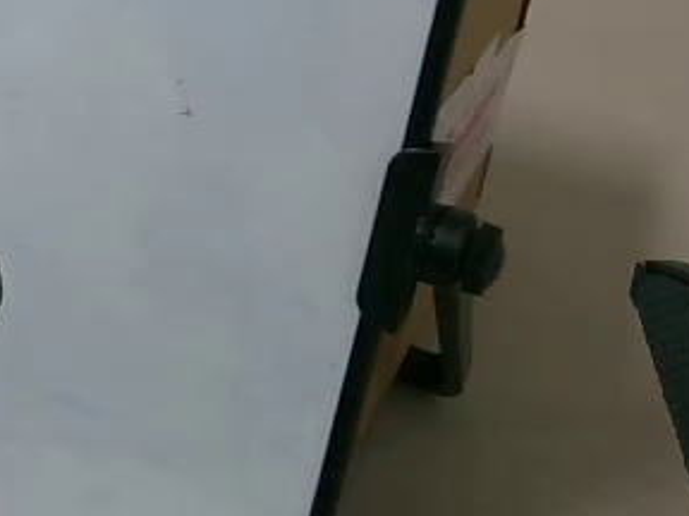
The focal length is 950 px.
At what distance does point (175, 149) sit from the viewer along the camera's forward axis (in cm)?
17.8

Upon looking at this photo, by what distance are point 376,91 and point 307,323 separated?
0.150 feet

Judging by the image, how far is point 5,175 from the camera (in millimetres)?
190

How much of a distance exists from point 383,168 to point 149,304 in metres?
0.056

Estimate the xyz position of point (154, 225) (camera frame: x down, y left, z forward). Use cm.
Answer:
(-0.6, 3.8, 18.3)

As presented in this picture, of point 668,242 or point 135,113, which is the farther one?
point 668,242

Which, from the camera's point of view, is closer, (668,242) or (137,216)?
(137,216)

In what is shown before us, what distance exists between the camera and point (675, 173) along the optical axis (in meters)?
0.344

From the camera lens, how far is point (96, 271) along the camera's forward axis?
190 millimetres

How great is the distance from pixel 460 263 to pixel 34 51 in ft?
0.304

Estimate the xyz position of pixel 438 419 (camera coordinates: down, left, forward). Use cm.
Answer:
(4.3, -2.5, 26.4)

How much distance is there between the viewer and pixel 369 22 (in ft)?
0.532

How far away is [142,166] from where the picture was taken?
18.1cm

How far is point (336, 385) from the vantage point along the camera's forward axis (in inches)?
7.19

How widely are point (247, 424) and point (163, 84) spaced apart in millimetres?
69

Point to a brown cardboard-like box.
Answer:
(496, 51)

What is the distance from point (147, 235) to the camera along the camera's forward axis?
0.185 meters
